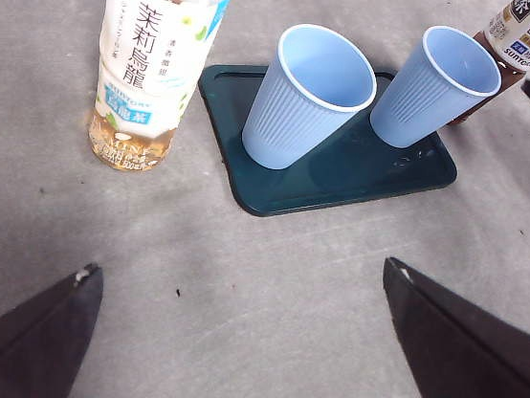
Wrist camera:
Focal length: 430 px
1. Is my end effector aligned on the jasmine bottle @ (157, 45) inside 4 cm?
nope
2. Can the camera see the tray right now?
yep
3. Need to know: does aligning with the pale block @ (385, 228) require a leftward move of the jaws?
This image doesn't seem to have a pale block in it.
